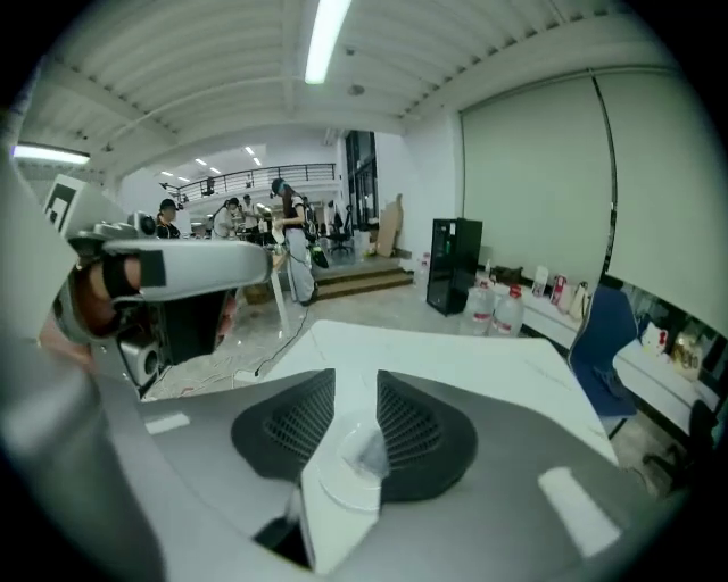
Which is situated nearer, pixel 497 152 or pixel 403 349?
pixel 403 349

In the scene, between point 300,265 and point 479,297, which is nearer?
point 479,297

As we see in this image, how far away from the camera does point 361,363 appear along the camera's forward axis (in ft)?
1.254

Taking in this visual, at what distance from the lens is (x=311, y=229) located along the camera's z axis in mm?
2175

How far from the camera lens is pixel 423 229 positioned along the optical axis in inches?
109.98

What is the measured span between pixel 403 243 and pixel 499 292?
230.5 cm

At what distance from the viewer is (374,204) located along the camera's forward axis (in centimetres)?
504.7

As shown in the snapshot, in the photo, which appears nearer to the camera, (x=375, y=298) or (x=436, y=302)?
(x=436, y=302)

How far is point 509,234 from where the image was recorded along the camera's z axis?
5.170ft

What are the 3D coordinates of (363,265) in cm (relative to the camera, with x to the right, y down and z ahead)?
(7.4, -43.8, 323.8)

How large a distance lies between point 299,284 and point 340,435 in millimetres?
2197

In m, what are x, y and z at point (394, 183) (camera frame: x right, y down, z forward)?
(0.745, -2.257, 3.330)

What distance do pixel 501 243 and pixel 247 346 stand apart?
309.0cm

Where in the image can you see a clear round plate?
(339, 487)

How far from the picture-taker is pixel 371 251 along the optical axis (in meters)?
4.068

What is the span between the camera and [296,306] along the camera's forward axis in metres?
2.369

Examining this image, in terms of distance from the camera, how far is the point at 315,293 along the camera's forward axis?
249.9 cm

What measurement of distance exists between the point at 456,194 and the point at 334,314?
231.8 cm
